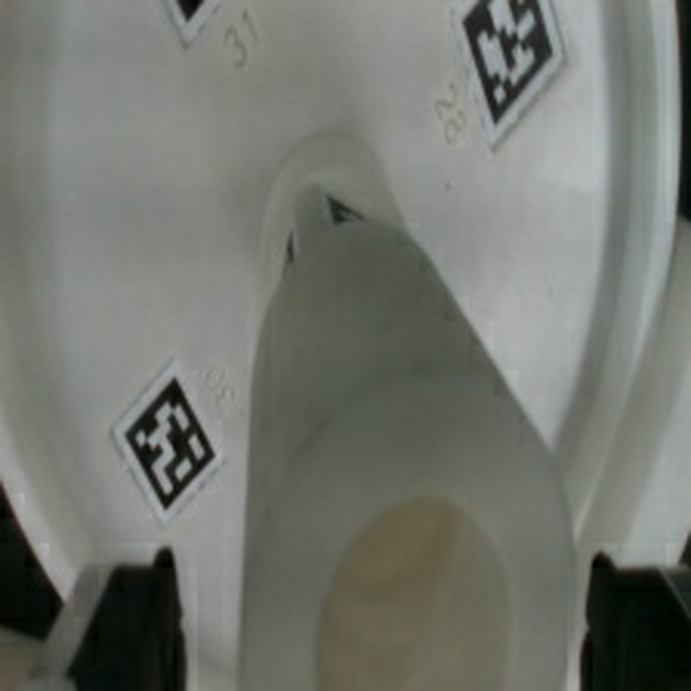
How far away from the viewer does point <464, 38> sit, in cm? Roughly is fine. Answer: Its depth is about 14 centimeters.
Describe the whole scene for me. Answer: A pale, round surface with a raised rim fills most of the view, and a thick whitish cylinder stands up from it toward the camera. Black-and-white square markers are stuck on the surface, with numbers next to them. Dark gripper parts show at the lower left and lower right.
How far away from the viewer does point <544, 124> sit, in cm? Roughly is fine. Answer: I'd estimate 14 centimeters.
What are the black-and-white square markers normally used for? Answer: They help a camera work out where things are and which way they face.
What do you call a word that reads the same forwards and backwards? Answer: A palindrome
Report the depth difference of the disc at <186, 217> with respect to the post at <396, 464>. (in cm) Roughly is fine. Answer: The disc at <186, 217> is farther by 8 centimeters.
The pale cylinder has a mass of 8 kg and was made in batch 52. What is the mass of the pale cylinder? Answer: The pale cylinder has a mass of 8 kg.
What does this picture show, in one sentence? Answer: It shows a close view of a pale cylinder rising from a round, whitish surface with black-and-white markers on it, seen between the dark tips of a gripper.
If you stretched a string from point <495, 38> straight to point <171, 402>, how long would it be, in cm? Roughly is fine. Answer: Roughly 11 centimeters in a straight line.
